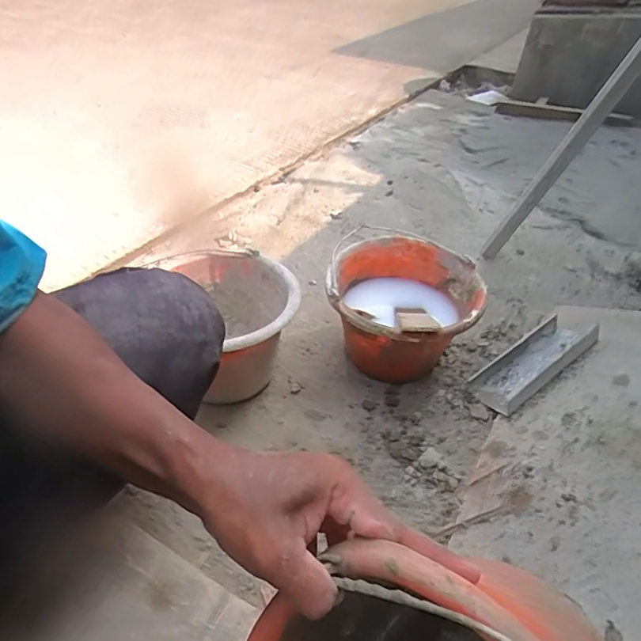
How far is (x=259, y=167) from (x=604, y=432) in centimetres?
116.4

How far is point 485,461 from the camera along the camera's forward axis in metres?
0.656

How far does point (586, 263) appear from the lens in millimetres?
1110

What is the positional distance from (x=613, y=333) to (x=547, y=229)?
0.522m

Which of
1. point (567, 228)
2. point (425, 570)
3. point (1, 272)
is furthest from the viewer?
point (567, 228)

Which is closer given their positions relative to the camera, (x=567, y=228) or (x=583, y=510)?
(x=583, y=510)

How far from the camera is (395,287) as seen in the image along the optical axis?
2.808 feet

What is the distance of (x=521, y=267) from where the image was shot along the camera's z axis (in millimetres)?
1132

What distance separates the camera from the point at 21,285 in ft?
1.034

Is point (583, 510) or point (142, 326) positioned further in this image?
point (583, 510)

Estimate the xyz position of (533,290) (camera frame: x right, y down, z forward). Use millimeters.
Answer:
(461, -64, 1007)

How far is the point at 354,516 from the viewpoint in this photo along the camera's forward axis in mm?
254

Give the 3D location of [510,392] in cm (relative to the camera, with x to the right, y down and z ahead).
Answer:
(30.4, 11.6, 74.8)

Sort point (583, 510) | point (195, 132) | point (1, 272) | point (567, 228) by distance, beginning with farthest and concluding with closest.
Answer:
point (195, 132) > point (567, 228) > point (583, 510) > point (1, 272)

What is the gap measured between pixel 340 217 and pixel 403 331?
652mm

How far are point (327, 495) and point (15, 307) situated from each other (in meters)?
0.240

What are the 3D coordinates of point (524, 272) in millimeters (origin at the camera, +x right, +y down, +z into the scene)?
(480, -113, 1096)

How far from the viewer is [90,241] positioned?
1.096 m

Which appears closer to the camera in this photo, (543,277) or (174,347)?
(174,347)

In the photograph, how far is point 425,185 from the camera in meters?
1.435

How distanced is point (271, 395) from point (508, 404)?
377 mm

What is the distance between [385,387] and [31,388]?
57.4 centimetres

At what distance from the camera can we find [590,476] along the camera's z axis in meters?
0.604
